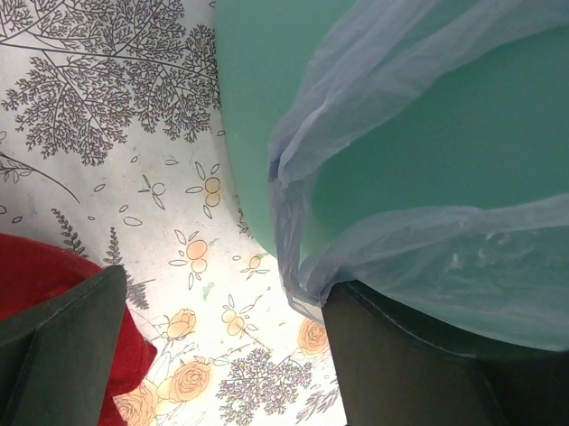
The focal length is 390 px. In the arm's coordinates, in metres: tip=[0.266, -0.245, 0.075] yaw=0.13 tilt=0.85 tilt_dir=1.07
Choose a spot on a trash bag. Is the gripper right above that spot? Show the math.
Trash bag: at (499, 270)
Where the gripper would land: (156, 234)
Error right in the picture ~ 0.049 m
Error up in the picture ~ 0.012 m (as if seen from straight overhead; perspective puts the point's pixel below the landing spot)
Picture right, in the arm's axes = (cos(yaw), sin(yaw)) = (cos(0.13), sin(0.13)) = (0.992, 0.130)
Picture up, in the arm's axes = (-sin(yaw), cos(yaw)) = (-0.130, 0.992)
Move = error right * picture right + error up * picture up = 0.049 * (0.992, 0.130) + 0.012 * (-0.130, 0.992) = (0.047, 0.018) m
New position = tip + move = (0.266, -0.245) + (0.047, 0.018) = (0.313, -0.227) m
Length of the move = sqrt(0.047**2 + 0.018**2) = 0.050 m
Lined up (within 0.02 m)? 0.050 >= 0.02, so no
